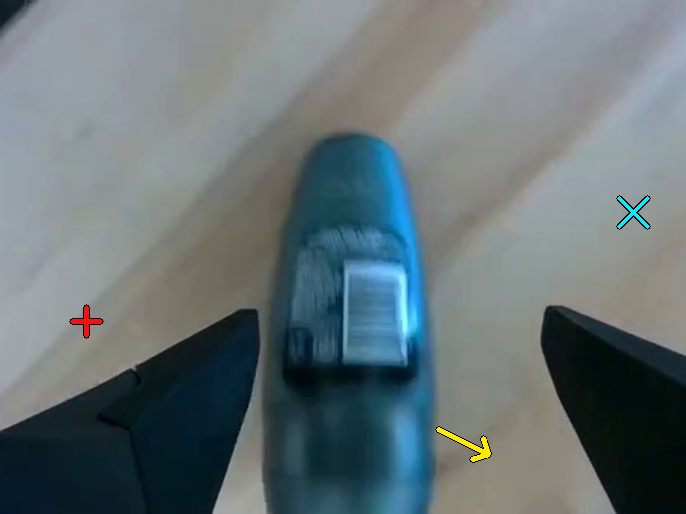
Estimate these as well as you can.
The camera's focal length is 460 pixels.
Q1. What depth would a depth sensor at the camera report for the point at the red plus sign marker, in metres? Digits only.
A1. 0.139

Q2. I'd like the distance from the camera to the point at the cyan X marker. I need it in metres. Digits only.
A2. 0.143

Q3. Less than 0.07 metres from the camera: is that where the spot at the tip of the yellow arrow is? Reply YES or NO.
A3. NO

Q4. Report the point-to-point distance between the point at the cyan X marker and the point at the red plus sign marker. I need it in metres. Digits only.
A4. 0.171

